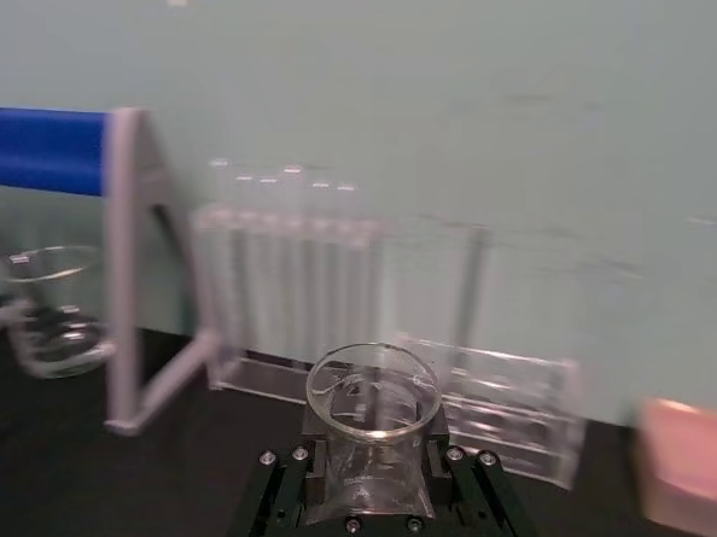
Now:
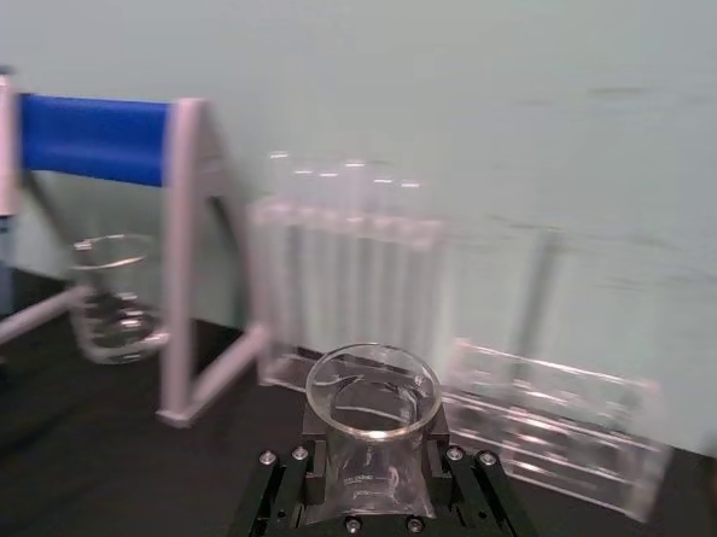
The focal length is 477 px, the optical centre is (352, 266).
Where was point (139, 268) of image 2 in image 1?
[80, 280]
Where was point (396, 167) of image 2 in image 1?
[333, 172]
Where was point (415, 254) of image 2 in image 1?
[355, 254]
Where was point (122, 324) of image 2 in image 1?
[65, 337]
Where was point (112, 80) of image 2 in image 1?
[45, 89]
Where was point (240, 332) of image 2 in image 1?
[189, 338]
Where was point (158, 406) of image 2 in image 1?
[106, 416]
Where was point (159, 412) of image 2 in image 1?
[107, 422]
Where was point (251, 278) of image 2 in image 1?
[197, 284]
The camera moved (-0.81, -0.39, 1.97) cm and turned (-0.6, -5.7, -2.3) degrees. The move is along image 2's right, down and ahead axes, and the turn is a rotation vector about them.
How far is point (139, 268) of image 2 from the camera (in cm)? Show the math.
Same point in image 1: (80, 280)
Lens distortion: small
With the camera's turn undone = (80, 280) rotated by (0.6, 5.7, 2.3) degrees = (139, 265)
Parallax in y = 265 - 268 = -3 px, too small to triangulate
Depth by eye: about 47.8 cm
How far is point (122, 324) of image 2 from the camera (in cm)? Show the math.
Same point in image 1: (65, 337)
Lens distortion: small
With the camera's turn undone = (65, 337) rotated by (0.6, 5.7, 2.3) degrees = (124, 318)
Parallax in y = 318 - 324 = -6 px, too small to triangulate
Depth by eye: about 49.2 cm
